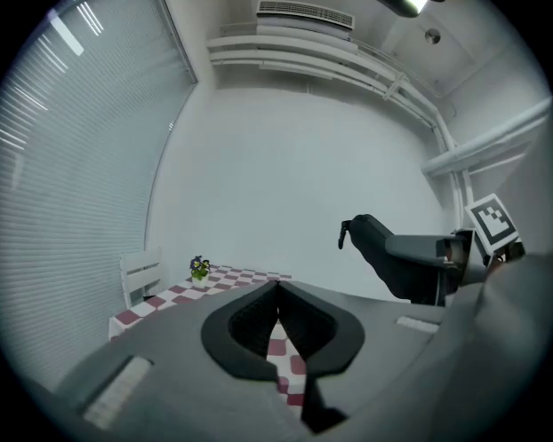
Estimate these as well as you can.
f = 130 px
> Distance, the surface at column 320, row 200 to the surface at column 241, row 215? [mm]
Roughly 635 millimeters in a straight line.
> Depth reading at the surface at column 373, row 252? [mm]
Its depth is about 168 millimeters.
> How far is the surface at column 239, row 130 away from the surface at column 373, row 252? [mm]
Roughly 1314 millimeters in a straight line.
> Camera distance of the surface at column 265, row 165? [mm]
Roughly 1036 millimeters from the viewpoint.
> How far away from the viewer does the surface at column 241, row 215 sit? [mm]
Approximately 1006 millimeters.
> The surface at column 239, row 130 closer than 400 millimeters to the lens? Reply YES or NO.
NO
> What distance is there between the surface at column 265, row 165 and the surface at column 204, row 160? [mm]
They're about 531 millimeters apart.
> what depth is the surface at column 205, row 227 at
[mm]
About 988 millimeters.
